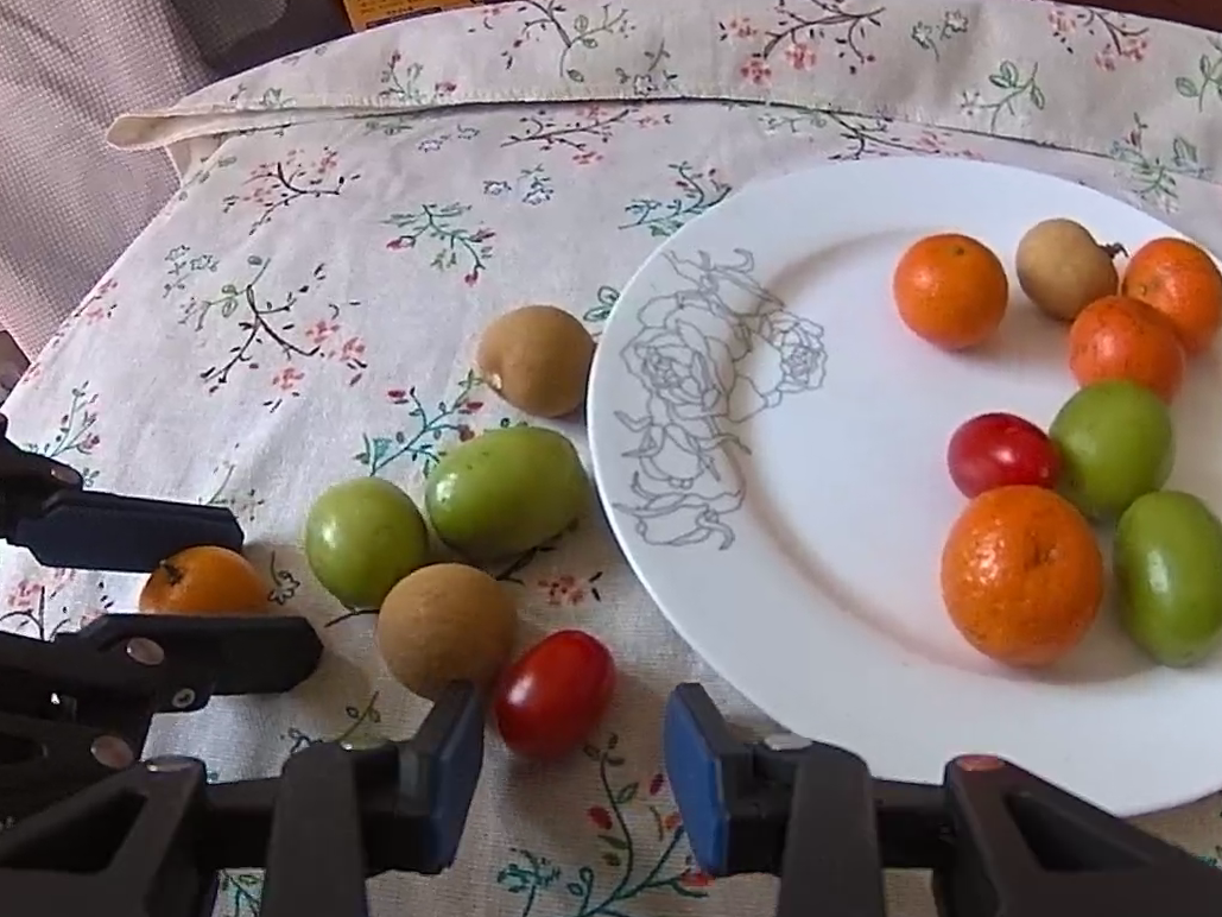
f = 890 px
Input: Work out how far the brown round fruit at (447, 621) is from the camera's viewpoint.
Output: 6.5 inches
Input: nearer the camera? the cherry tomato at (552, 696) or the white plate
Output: the cherry tomato
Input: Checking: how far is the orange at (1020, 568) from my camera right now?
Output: 5.7 inches
